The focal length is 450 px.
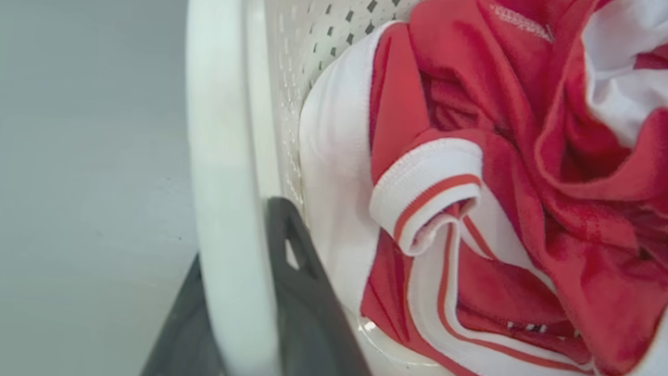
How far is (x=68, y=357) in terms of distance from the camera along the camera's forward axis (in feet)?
0.793

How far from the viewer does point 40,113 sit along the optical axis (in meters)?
0.246

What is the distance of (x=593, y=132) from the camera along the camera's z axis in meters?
0.180

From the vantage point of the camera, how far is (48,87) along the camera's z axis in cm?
24.7

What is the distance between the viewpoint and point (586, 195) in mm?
172

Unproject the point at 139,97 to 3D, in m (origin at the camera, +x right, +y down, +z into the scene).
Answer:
(-0.115, -0.054, 0.255)

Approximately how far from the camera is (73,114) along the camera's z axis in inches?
9.81

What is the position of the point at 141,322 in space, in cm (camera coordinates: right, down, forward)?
(-11.3, 8.0, 25.1)

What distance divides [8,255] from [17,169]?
0.052m

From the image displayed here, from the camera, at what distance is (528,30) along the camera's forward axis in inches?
7.69

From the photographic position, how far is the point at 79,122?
250 millimetres

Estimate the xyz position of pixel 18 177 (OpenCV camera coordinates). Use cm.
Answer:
(-18.8, -0.7, 24.3)

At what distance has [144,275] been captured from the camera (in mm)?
252

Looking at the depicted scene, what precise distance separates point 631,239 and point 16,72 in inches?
12.32

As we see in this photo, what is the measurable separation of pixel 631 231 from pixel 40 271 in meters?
0.286
